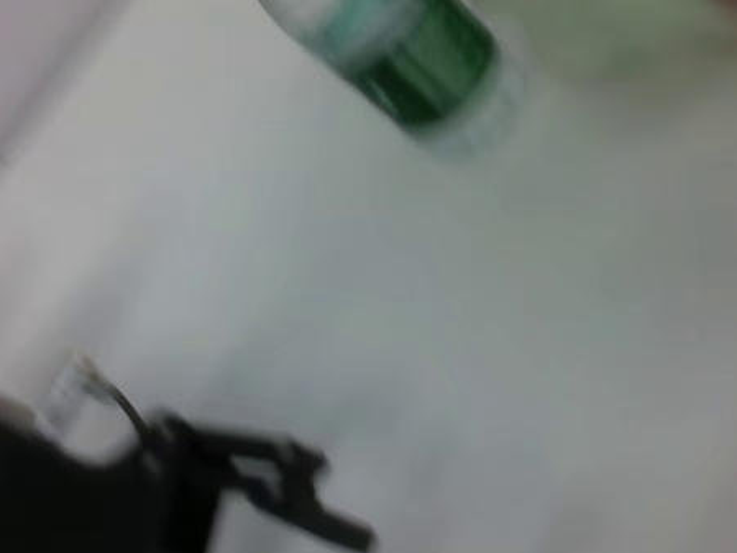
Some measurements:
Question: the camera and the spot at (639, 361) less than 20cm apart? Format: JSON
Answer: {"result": false}

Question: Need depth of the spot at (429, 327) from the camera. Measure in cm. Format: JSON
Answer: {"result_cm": 42.1}

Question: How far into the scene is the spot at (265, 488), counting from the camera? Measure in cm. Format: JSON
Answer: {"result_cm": 32.4}

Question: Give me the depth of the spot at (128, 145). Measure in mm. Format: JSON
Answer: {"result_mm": 676}

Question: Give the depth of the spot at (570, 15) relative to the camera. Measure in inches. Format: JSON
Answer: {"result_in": 15.9}

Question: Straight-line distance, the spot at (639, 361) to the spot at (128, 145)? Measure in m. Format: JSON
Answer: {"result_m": 0.433}

